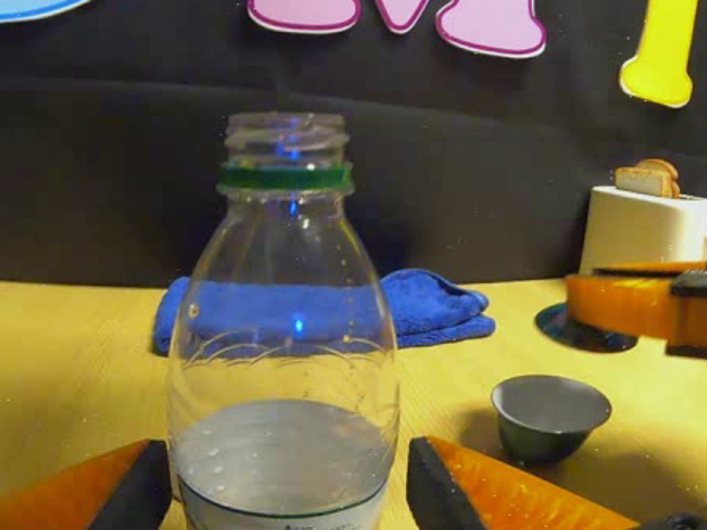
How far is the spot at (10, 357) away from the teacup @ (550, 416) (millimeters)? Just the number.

434

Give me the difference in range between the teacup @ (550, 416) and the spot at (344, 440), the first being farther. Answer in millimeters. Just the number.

190

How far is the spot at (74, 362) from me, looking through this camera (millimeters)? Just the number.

394

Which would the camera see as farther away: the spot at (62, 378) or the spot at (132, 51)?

spot at (132, 51)

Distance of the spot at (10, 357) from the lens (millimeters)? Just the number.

379

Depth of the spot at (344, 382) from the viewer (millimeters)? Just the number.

116

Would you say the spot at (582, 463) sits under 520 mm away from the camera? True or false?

True.

